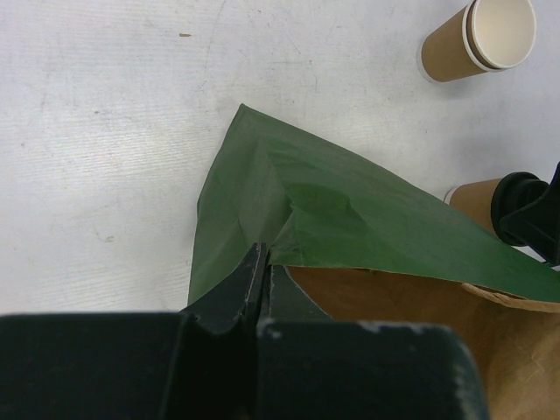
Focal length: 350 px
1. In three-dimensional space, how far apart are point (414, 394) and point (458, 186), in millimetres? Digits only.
521
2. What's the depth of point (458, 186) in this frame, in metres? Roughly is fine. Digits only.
0.49
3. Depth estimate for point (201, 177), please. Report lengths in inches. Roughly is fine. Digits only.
15
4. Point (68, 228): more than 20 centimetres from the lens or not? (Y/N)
Y
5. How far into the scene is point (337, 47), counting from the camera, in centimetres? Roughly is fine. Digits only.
42
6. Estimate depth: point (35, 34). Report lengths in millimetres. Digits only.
326
